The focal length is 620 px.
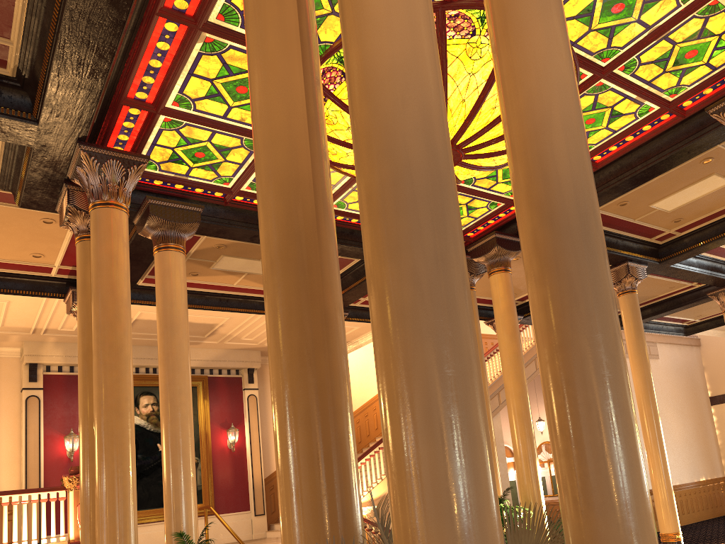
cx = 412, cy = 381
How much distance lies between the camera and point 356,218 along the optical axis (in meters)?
8.85

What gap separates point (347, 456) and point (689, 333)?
1885cm

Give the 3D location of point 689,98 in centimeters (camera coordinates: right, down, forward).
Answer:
(309, -319, 692)

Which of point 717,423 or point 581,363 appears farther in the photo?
point 717,423

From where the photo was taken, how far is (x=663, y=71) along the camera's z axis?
6.48 m

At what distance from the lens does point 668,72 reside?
6503mm

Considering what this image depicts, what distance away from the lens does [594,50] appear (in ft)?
19.8

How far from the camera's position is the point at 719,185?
31.0 ft

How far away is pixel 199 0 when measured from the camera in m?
4.86

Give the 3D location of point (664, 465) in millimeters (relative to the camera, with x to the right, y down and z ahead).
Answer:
(4546, 1486, 10988)

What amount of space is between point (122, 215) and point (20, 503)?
9.44m

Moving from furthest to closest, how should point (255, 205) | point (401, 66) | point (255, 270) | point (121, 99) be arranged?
1. point (255, 270)
2. point (255, 205)
3. point (121, 99)
4. point (401, 66)

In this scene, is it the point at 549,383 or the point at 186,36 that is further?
the point at 186,36

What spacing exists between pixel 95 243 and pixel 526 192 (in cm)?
502

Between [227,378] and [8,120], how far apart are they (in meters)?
10.6

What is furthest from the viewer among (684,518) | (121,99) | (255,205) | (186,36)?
(684,518)

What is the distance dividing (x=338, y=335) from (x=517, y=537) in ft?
3.98

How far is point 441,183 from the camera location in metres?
2.04

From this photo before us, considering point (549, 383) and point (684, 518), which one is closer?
point (549, 383)

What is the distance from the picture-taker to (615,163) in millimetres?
8213

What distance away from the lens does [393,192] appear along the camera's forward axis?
2.01 meters

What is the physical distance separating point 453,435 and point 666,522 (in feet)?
33.7

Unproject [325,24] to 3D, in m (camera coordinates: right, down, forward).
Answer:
(-0.78, -3.05, 5.27)
